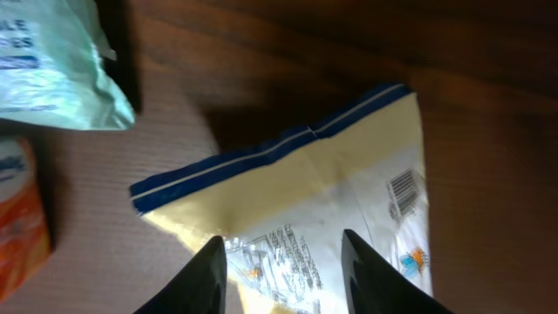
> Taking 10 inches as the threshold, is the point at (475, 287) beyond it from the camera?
No.
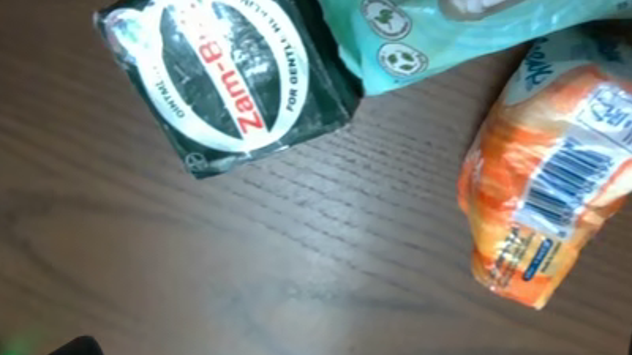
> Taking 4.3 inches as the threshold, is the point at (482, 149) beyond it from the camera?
Yes.
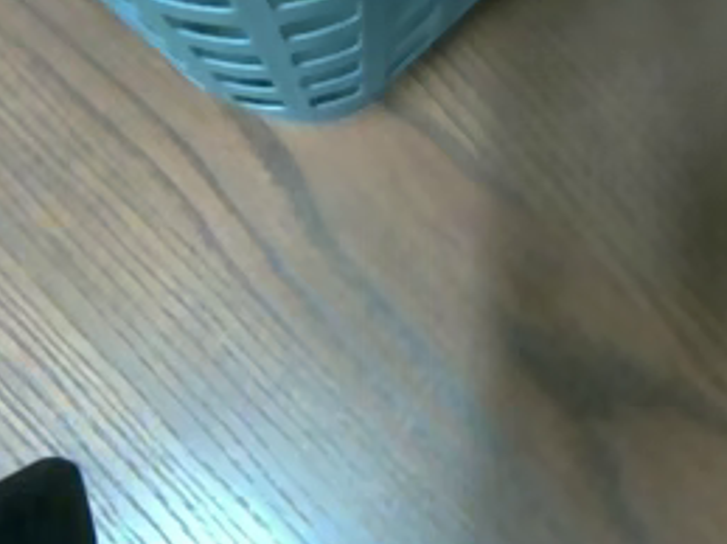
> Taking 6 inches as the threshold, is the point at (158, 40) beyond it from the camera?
Yes.
